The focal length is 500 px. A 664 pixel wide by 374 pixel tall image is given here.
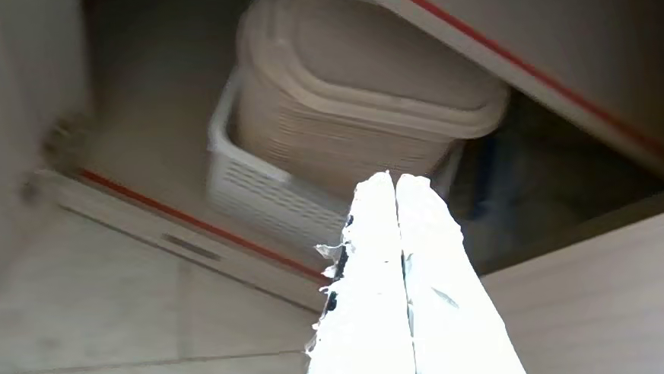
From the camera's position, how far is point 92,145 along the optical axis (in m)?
0.655

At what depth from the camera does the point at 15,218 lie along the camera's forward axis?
0.537 meters

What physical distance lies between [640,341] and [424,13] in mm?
340

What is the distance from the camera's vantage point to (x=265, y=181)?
546mm

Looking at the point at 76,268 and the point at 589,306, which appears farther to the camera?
the point at 76,268

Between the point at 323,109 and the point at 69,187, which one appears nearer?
the point at 323,109

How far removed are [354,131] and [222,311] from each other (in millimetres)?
382

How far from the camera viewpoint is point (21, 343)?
24.09 inches

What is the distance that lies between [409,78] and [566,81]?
0.131m

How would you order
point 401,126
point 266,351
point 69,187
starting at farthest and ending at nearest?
point 266,351 > point 69,187 > point 401,126

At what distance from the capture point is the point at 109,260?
0.684 m

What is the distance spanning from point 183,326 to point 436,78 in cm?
48.2

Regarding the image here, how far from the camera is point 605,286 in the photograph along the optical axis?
0.354m

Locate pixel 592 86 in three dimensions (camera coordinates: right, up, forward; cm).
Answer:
(21.0, 8.1, 39.5)

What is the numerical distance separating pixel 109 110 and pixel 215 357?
367 mm

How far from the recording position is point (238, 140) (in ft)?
1.769

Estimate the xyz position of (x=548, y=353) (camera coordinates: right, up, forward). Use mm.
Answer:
(240, -185, 526)

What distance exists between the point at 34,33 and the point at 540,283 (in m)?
0.452

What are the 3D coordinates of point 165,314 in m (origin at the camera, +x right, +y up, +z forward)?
(-0.231, -0.178, 0.684)

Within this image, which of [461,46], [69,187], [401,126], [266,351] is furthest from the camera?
[266,351]

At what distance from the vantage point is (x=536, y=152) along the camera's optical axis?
609 mm

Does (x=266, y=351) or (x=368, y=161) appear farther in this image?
(x=266, y=351)

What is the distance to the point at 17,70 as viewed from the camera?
1.349 feet
